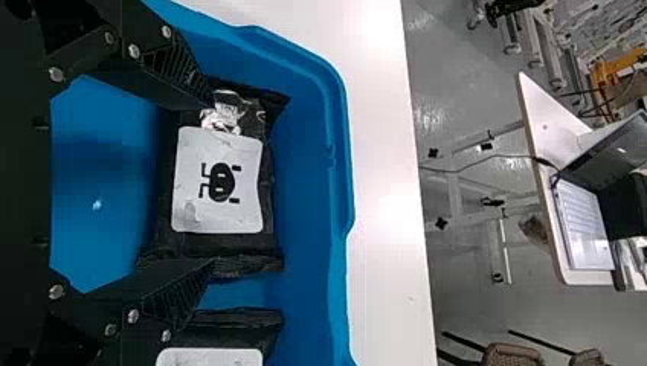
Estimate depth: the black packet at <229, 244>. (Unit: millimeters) 211 mm
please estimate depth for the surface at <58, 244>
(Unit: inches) 6.9 in
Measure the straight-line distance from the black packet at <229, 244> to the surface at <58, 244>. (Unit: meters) 0.089 m
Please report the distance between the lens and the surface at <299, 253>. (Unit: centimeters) 22.9 cm
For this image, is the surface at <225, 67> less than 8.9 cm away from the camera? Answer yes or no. no
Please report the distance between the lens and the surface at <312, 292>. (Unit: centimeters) 21.2 cm
